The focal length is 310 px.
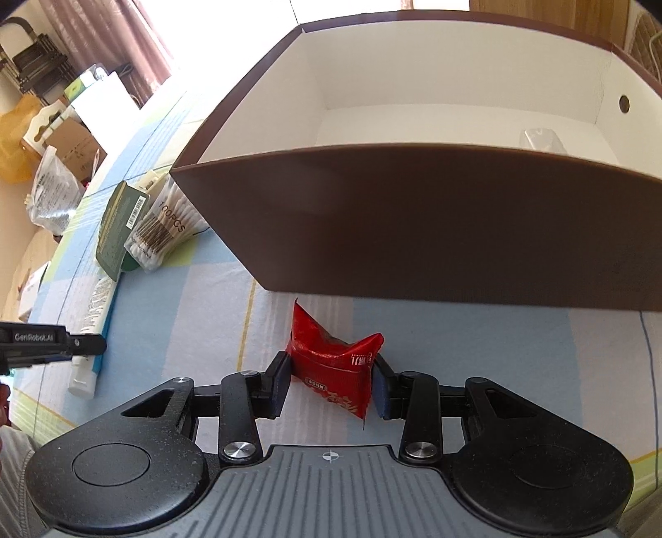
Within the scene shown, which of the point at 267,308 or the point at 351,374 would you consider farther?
the point at 267,308

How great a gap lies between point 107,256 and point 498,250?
351 mm

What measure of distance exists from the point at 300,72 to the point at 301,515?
34.3 cm

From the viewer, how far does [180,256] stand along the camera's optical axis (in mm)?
279

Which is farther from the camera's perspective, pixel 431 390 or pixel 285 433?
pixel 285 433

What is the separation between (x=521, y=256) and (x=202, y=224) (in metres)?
0.268

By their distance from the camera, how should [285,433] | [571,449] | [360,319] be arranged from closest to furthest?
[571,449] < [285,433] < [360,319]

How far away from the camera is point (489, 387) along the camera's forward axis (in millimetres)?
81

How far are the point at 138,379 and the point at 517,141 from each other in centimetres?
42.9

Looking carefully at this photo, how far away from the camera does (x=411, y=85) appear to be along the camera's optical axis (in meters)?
0.277

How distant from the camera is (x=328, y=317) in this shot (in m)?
0.215

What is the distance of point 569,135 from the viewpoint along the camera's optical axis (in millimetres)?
243

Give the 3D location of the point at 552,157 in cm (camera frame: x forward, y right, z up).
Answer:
(8.1, 7.8, 4.6)

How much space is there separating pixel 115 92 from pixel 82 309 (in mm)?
1298

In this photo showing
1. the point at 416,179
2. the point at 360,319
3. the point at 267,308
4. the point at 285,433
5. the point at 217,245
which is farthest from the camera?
the point at 217,245

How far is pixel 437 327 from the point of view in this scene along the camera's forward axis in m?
0.194

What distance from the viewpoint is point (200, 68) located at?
23.00 inches

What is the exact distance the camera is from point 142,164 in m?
0.406

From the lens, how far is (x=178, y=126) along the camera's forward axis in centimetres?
43.4

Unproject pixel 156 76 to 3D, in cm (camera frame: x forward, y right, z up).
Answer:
(115.4, -92.1, 111.0)

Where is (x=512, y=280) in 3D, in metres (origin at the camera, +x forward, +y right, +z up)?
(0.160, 0.106, 0.004)

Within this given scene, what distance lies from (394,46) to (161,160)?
14.16 inches

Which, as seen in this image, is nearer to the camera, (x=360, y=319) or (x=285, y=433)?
(x=285, y=433)
